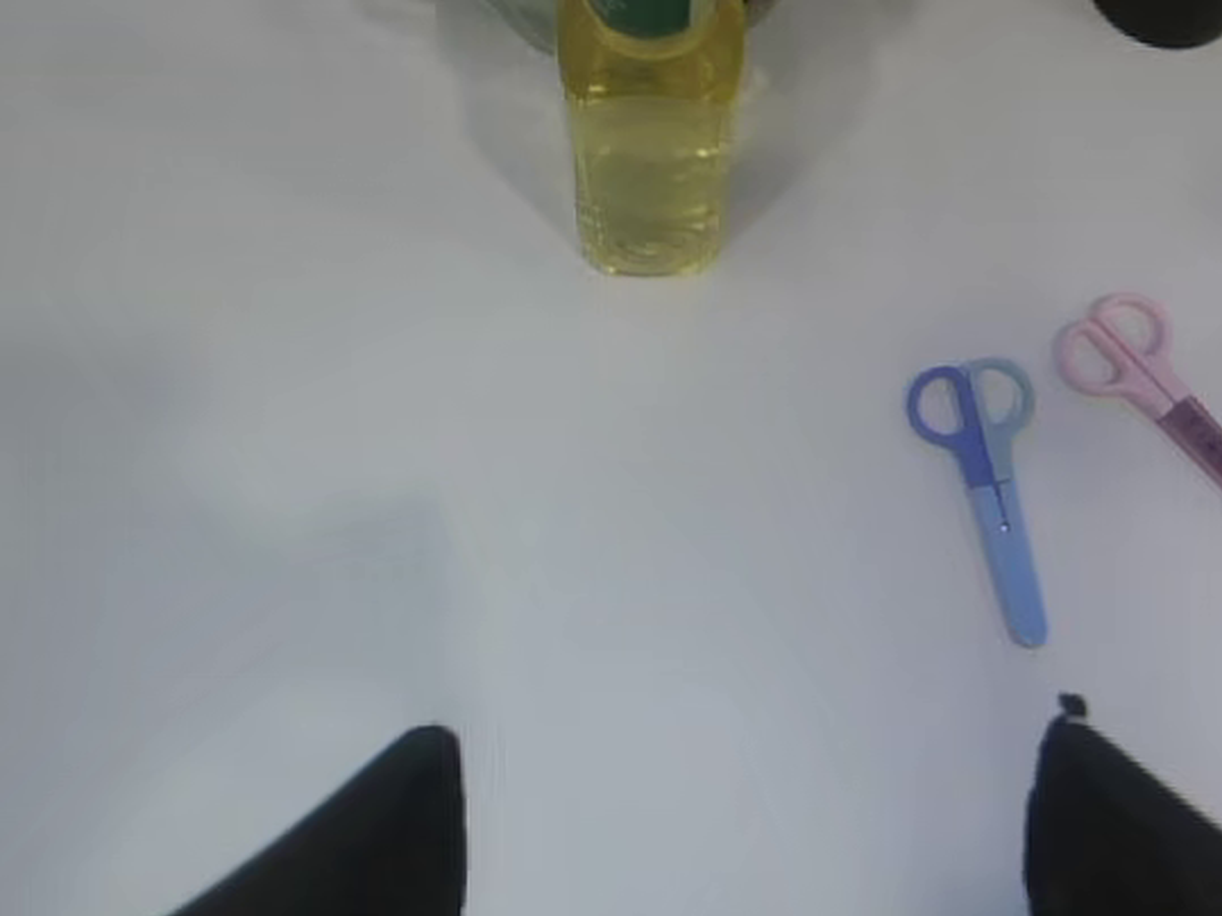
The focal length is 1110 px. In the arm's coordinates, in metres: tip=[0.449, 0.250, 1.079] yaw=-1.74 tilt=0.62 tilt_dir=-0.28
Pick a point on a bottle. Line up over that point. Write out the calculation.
Bottle: pixel (647, 66)
Where the gripper would land: (673, 799)
Gap right in the image: about -0.017 m
Gap up in the image: about 0.222 m
Image right, in the arm's axes = (cos(yaw), sin(yaw)) = (cos(-1.74), sin(-1.74)) = (-0.168, -0.986)
Image up, in the arm's axes = (-sin(yaw), cos(yaw)) = (0.986, -0.168)
Move = gap right * image right + gap up * image up = -0.017 * (-0.168, -0.986) + 0.222 * (0.986, -0.168) = (0.222, -0.021) m
Goal = tip + move = (0.449, 0.250) + (0.222, -0.021) = (0.671, 0.229) m
Length of the move = sqrt(0.222^2 + (-0.021)^2) = 0.223 m
Already lined up (within 0.02 m)? 0.223 >= 0.02, so no
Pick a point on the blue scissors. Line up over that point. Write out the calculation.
Blue scissors: pixel (980, 443)
Where the gripper would land: (673, 799)
Gap right in the image: about 0.125 m
Gap up in the image: about 0.144 m
Image right, in the arm's axes = (cos(yaw), sin(yaw)) = (cos(-1.74), sin(-1.74)) = (-0.168, -0.986)
Image up, in the arm's axes = (-sin(yaw), cos(yaw)) = (0.986, -0.168)
Move = gap right * image right + gap up * image up = 0.125 * (-0.168, -0.986) + 0.144 * (0.986, -0.168) = (0.121, -0.147) m
Goal = tip + move = (0.449, 0.250) + (0.121, -0.147) = (0.570, 0.103) m
Length of the move = sqrt(0.121^2 + (-0.147)^2) = 0.190 m
Already lined up (within 0.02 m)? 0.190 >= 0.02, so no
